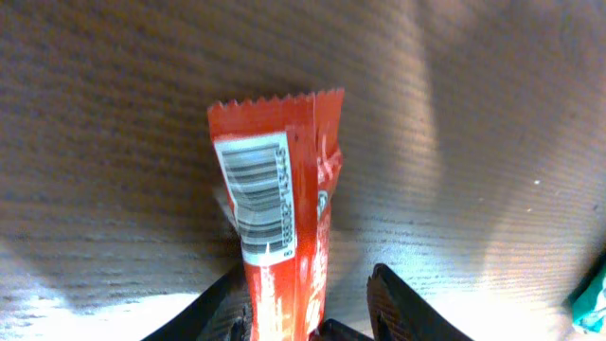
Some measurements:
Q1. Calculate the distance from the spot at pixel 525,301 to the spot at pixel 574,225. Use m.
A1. 0.066

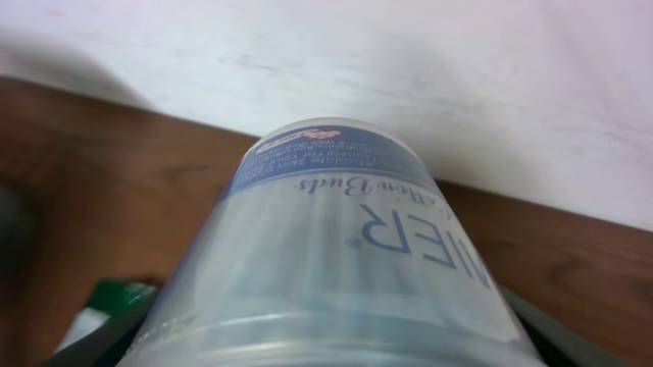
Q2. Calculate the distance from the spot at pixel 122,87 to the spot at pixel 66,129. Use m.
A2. 0.126

